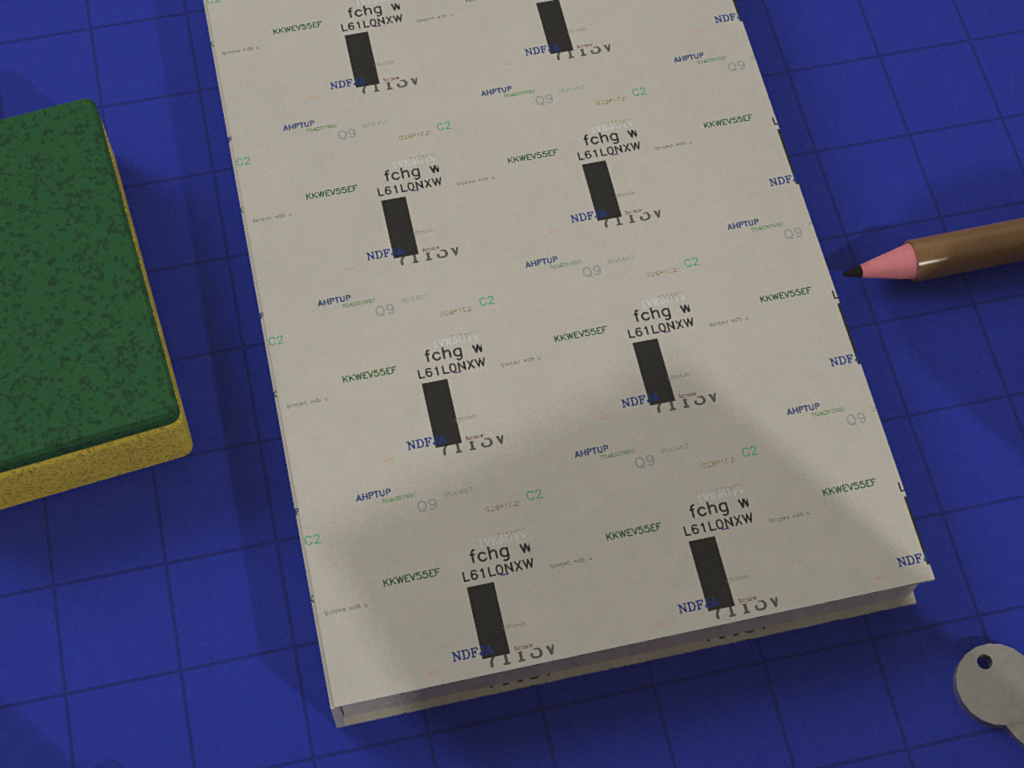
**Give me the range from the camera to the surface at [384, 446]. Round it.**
43 cm

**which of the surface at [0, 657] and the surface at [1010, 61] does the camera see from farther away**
The surface at [1010, 61]

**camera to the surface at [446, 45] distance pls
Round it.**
48 cm

